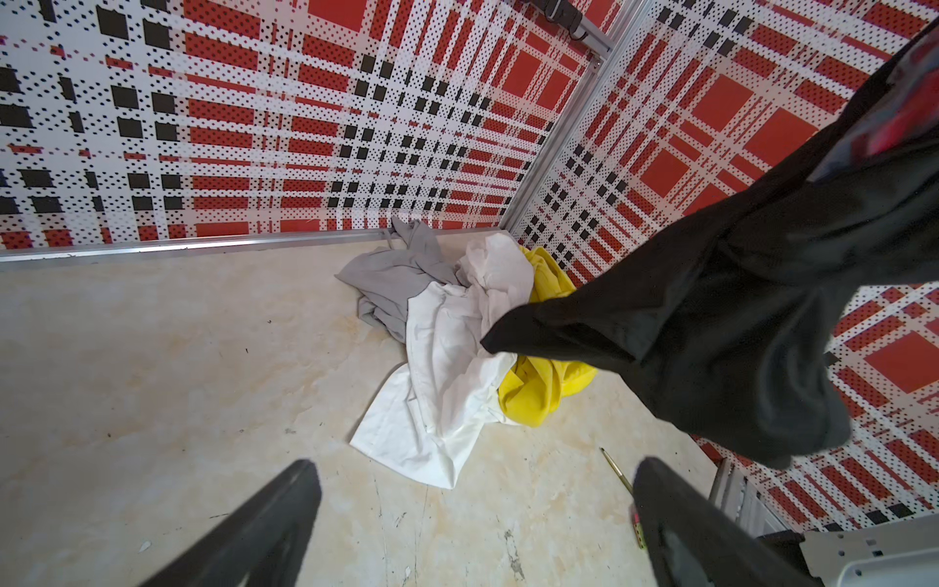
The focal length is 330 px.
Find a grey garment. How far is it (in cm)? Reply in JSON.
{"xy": [389, 274], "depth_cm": 55.1}
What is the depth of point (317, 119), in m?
0.49
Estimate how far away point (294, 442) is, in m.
0.36
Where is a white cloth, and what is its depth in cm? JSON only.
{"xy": [432, 408], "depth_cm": 45.3}
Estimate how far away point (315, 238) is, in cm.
59.5
